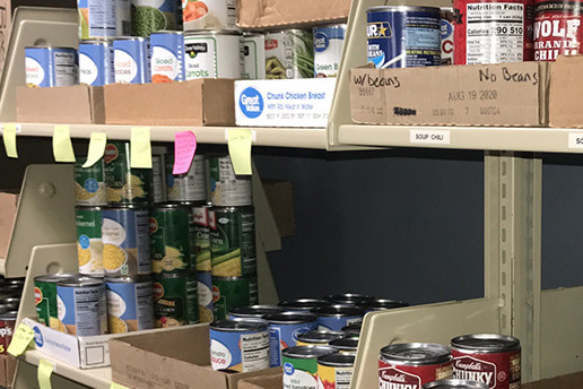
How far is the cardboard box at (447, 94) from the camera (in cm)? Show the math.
Edge pixels: (348, 94), (545, 94)
Physical size ≈ 27.5 cm
Size in the image = 545 - 348 = 197 px
Focal length ≈ 1120 px
Depth = focal length * physical size / size in the image = 1120 * 27.5 / 197 = 156.3 cm
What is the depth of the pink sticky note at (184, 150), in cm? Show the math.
Edge pixels: (186, 130), (183, 175)
Physical size ≈ 8.1 cm
Size in the image = sqrt((186 - 183)^2 + (175 - 130)^2) = 45 px
Depth = focal length * physical size / size in the image = 1120 * 8.1 / 45 = 201.6 cm
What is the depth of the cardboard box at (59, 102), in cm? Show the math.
Edge pixels: (15, 104), (103, 104)
Physical size ≈ 19.4 cm
Size in the image = 103 - 15 = 88 px
Depth = focal length * physical size / size in the image = 1120 * 19.4 / 88 = 246.9 cm
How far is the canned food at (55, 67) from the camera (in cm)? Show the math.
Edge pixels: (24, 66), (78, 66)
Physical size ≈ 12.2 cm
Size in the image = 78 - 24 = 54 px
Depth = focal length * physical size / size in the image = 1120 * 12.2 / 54 = 253.0 cm
